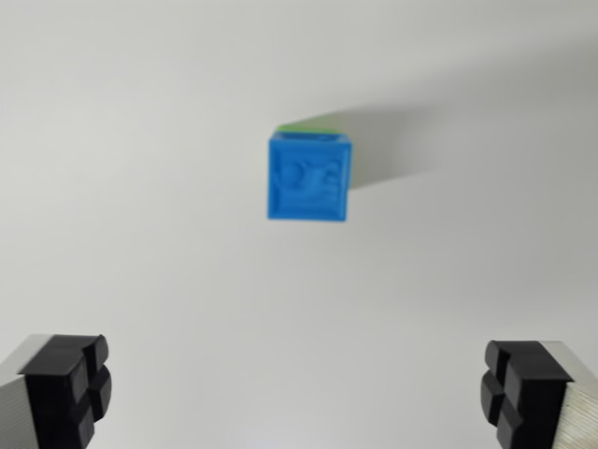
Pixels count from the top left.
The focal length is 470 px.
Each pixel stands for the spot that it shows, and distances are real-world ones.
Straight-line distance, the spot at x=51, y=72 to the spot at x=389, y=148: 11.2 inches.
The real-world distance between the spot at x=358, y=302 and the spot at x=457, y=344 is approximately 4.2 inches.
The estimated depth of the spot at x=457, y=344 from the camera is 18.0 inches.
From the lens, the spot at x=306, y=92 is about 15.4 inches away.
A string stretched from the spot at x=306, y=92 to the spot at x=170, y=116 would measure 4.5 inches.
